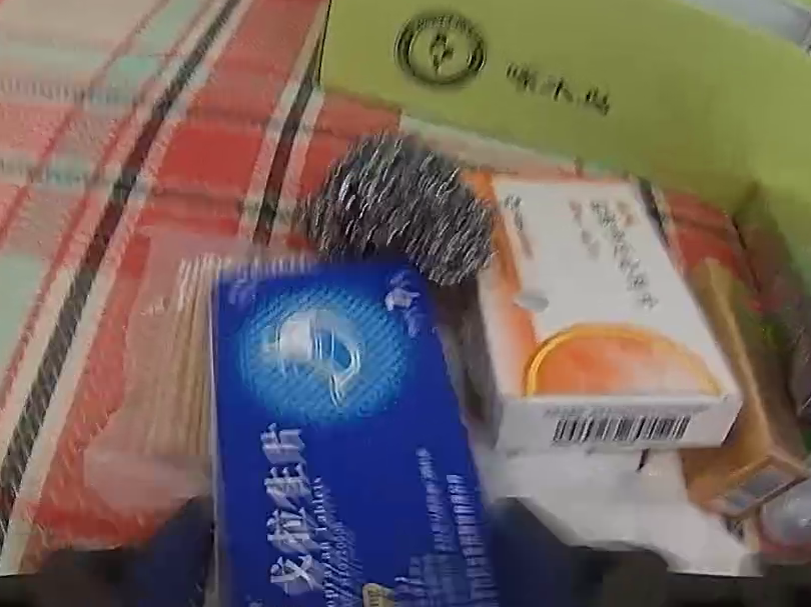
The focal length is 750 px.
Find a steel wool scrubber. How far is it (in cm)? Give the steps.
Location: (397, 206)
Endpoints: (320, 183), (492, 228)
Apparent span = √((492 - 320)² + (228 - 183)²) = 178 px
Physical span ≈ 5.1 cm
Depth = focal length · physical span / apparent span = 750 · 5.1 / 178 = 21.5 cm
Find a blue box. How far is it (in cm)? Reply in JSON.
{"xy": [351, 466], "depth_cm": 15.4}
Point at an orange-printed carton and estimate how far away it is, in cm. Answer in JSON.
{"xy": [603, 325], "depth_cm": 19.0}
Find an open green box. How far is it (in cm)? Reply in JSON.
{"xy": [614, 54], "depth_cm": 26.4}
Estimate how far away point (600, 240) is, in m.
0.222
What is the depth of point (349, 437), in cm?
16.0
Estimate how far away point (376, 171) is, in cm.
20.6
